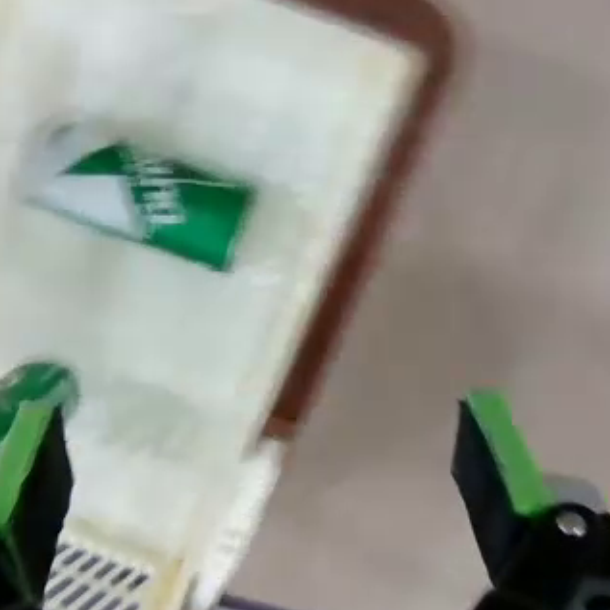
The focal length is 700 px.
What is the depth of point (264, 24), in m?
0.390
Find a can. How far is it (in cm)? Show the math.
Pixel: (87, 176)
Edges: (31, 155), (241, 231)
Size in pixels = sqrt((241 - 31)**2 + (231 - 155)**2) = 223 px
Physical size ~ 12.3 cm
Distance = focal length * physical size / size in pixels = 700 * 12.3 / 223 = 38.6 cm
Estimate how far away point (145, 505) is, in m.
0.456
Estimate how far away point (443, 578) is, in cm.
44.9
